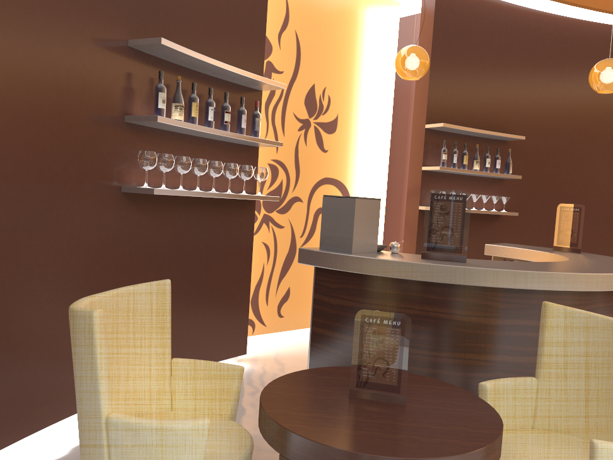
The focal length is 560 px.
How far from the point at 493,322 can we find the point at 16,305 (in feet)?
8.10

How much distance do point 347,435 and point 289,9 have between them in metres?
4.77

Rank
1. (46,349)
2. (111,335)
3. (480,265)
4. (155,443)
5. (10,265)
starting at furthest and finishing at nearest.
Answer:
1. (480,265)
2. (46,349)
3. (10,265)
4. (111,335)
5. (155,443)

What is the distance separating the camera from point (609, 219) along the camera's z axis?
23.4 feet

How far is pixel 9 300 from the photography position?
8.77 ft

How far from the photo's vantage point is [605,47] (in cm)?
695

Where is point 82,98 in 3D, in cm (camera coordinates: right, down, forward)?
(-121, -71, 304)

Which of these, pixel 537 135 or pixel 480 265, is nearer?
pixel 480 265

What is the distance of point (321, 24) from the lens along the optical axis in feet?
19.3

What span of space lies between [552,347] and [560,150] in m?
5.06

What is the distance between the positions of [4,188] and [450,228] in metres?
2.35

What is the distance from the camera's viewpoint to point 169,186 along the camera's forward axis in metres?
3.75

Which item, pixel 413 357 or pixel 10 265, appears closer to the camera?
pixel 10 265

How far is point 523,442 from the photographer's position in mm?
2313

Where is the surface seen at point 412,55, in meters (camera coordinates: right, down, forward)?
(0.89, -1.46, 4.69)

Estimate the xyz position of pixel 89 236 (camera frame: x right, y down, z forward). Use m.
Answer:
(-1.23, 0.04, 3.16)

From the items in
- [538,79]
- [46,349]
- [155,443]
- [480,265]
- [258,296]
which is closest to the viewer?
[155,443]

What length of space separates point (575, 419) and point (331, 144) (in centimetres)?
418

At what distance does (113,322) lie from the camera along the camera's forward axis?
7.31ft

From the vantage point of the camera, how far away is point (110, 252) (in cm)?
333

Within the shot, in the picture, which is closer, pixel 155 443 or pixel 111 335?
pixel 155 443

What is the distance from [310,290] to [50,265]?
11.5ft

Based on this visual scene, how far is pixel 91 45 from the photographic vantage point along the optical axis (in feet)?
10.1
